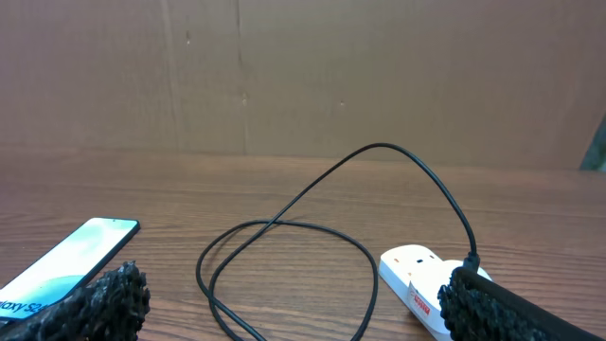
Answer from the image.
left/right distance from the fingertips to the phone seen at [70, 264]
A) 26.1 cm to the right
B) 26.1 cm to the left
B)
how far do the fingers have to go forward to get to the phone seen at [70, 264]
A) 19.4 cm
B) 41.3 cm
A)
